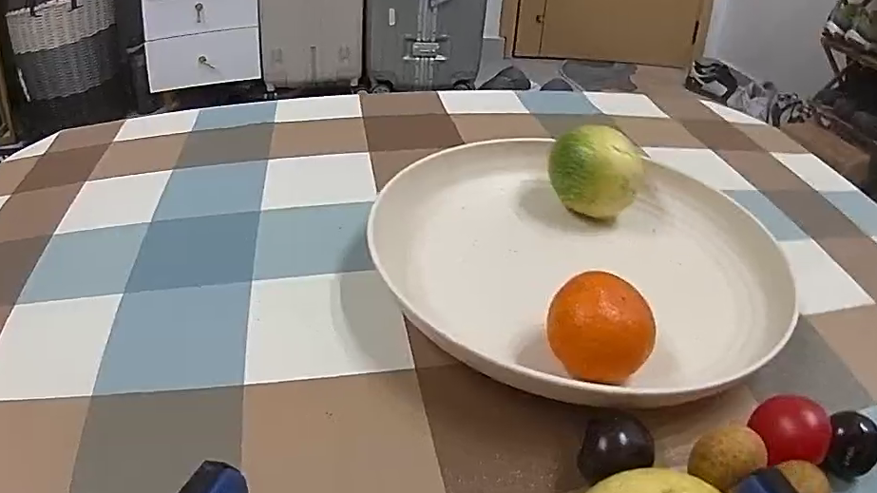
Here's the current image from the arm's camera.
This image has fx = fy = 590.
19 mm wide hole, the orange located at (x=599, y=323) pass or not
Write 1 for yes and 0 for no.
0
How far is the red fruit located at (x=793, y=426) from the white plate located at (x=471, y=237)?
~174 mm
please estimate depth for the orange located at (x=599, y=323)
~199 mm
